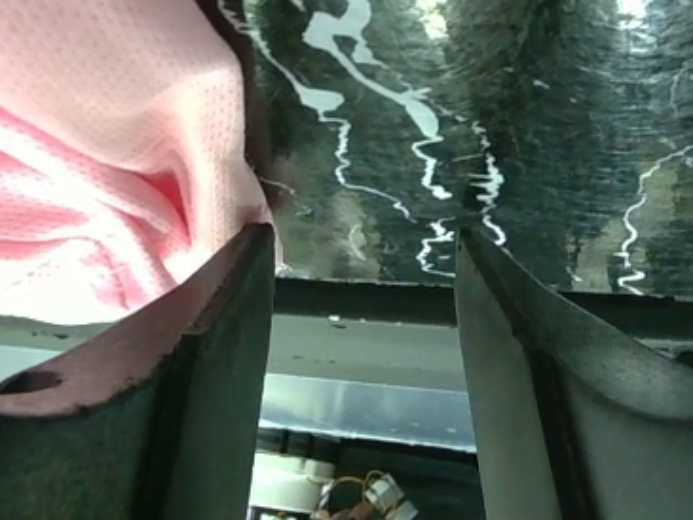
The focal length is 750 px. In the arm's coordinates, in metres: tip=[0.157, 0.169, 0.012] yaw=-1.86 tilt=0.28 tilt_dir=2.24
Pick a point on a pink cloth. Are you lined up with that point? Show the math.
Pink cloth: pixel (65, 93)
Going straight down, the gripper lands at: (368, 206)
Gap right in the image ≈ -0.033 m
Gap up in the image ≈ 0.068 m
Image right, in the arm's axes = (cos(yaw), sin(yaw)) = (cos(-1.86), sin(-1.86)) = (-0.285, -0.958)
Image up, in the arm's axes = (-sin(yaw), cos(yaw)) = (0.958, -0.285)
Move = gap right × image right + gap up × image up = -0.033 × (-0.285, -0.958) + 0.068 × (0.958, -0.285) = (0.075, 0.012) m
New position = tip + move = (0.157, 0.169) + (0.075, 0.012) = (0.232, 0.181) m
Distance to move = √(0.075² + 0.012²) = 0.076 m
Lined up (within 0.02 m)? 0.076 ≥ 0.02, so no
